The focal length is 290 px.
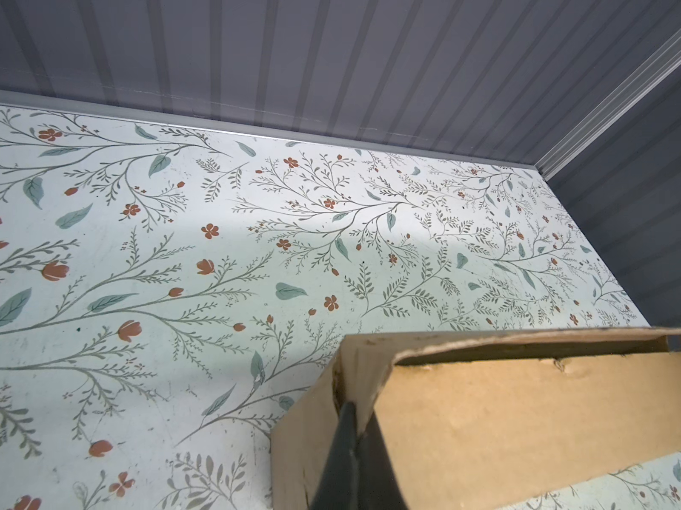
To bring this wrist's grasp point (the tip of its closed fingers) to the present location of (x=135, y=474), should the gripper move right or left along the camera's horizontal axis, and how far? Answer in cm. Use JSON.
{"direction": "left", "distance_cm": 13.9}

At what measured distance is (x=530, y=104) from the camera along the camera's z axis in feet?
1.772

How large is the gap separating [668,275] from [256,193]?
0.772 metres

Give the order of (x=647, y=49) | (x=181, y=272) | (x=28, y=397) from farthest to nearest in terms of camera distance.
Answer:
(x=647, y=49), (x=181, y=272), (x=28, y=397)

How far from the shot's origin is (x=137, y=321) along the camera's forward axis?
24.1 cm

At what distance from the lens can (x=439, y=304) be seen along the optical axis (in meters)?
0.356

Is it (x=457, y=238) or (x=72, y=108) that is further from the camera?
(x=457, y=238)

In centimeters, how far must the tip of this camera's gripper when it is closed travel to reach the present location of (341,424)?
1.4

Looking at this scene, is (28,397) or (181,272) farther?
(181,272)

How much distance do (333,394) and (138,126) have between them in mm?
373

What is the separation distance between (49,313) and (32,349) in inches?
1.00

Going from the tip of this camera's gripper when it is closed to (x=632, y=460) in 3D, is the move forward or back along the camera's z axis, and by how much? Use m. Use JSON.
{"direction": "forward", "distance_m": 0.039}

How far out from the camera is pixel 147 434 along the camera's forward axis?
208mm

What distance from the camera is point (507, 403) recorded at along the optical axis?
12.4 centimetres

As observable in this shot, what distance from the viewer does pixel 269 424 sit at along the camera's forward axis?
23.4 centimetres

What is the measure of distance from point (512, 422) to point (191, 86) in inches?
17.76

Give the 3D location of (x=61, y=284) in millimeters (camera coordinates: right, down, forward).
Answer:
(-218, 22, 237)

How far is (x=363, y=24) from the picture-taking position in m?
0.359

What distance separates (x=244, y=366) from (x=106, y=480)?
0.100m

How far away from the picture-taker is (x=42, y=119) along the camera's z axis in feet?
0.994

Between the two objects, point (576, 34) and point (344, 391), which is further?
point (576, 34)

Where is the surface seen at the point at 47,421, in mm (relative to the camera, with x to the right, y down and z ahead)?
(-189, 101, 197)

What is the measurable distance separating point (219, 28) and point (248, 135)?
11.3 centimetres

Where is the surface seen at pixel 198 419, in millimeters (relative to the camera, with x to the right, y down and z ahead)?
(-106, 116, 221)

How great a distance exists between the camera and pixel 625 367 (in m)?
0.158

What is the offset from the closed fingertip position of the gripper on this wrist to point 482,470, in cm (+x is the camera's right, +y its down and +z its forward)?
(5.1, 2.8, 1.5)

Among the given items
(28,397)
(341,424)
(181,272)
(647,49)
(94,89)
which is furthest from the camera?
(647,49)
